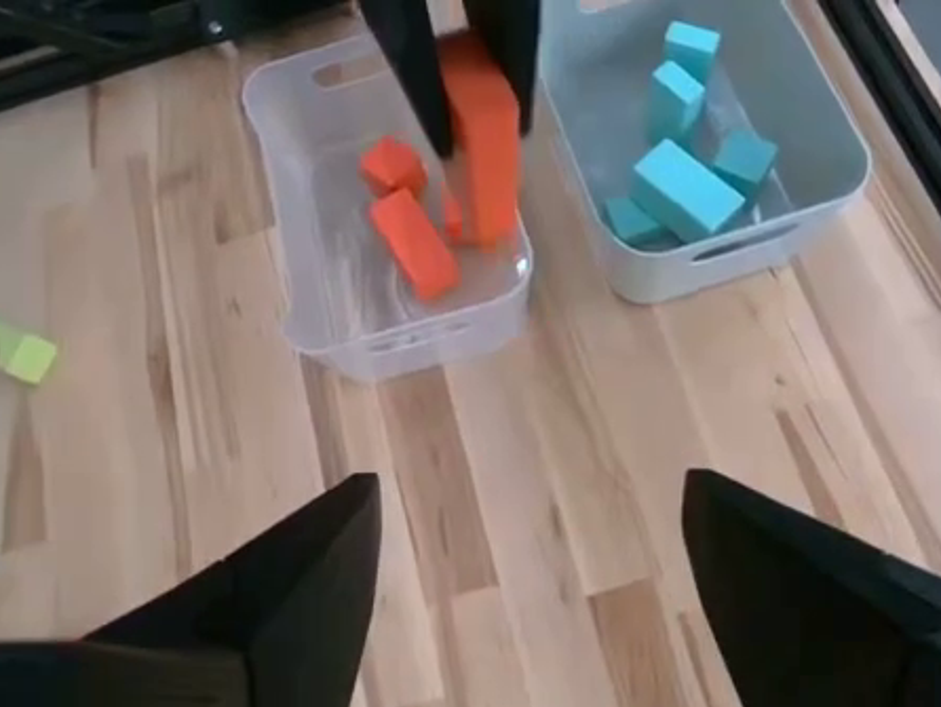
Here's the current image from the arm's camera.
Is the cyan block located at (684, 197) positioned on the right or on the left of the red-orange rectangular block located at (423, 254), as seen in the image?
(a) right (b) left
(a) right
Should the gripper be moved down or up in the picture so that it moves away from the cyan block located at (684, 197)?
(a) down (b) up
(a) down
